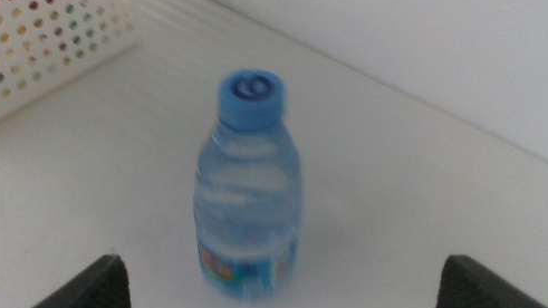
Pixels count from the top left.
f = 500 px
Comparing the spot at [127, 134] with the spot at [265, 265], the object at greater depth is the spot at [127, 134].
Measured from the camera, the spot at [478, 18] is 426 millimetres away.
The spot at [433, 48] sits 470 millimetres from the camera.
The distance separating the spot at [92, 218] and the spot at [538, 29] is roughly 373 millimetres.
